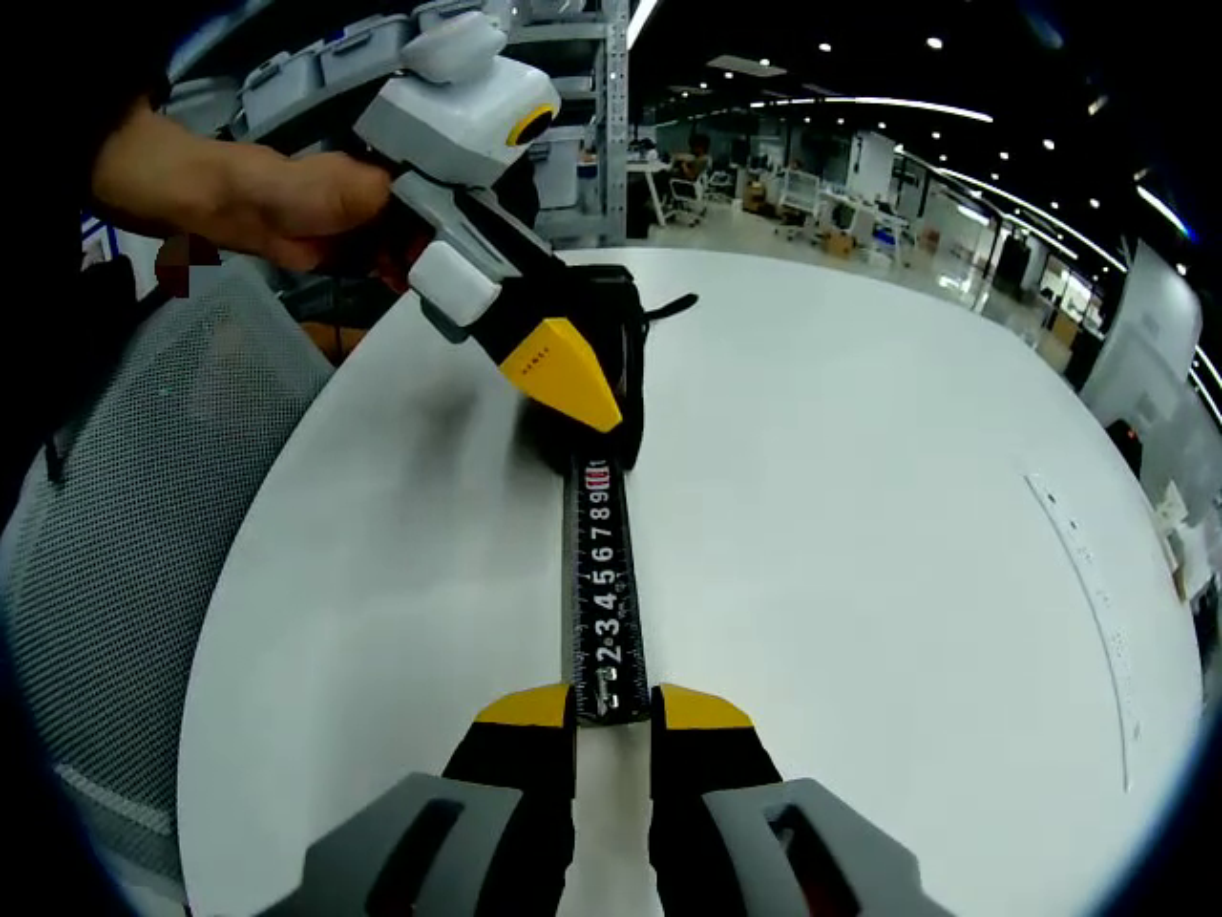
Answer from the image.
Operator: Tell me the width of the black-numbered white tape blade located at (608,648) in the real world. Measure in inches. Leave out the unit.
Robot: 0.8
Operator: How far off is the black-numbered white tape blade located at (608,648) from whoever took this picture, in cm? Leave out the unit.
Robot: 11.8
